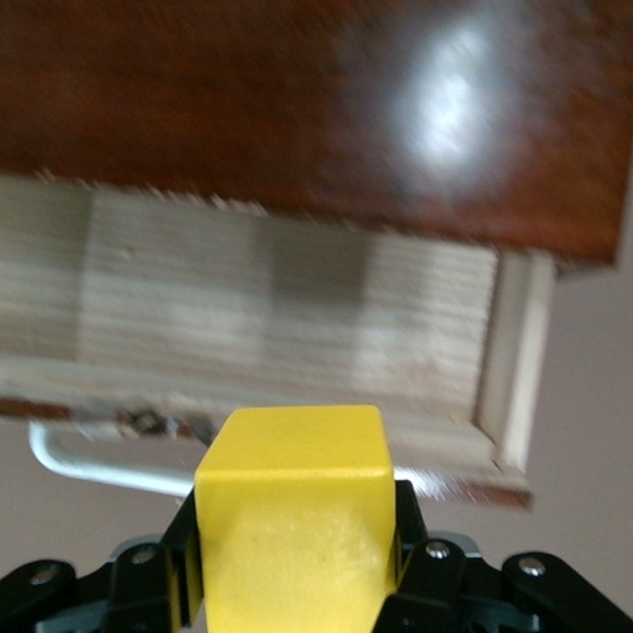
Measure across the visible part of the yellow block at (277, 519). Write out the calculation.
Physical size ≈ 4.8 cm
Endpoints: (198, 519), (393, 519)
Size in the image = 393 − 198 = 195 px
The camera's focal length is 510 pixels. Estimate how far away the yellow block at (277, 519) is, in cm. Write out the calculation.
Depth = focal length × physical size ÷ size in the image = 510 × 4.8 ÷ 195 = 12.6 cm
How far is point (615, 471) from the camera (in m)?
0.347
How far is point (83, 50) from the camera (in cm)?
20.6
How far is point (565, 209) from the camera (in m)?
0.198
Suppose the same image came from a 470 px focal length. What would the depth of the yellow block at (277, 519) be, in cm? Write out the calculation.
Depth = focal length × physical size ÷ size in the image = 470 × 4.8 ÷ 195 = 11.6 cm
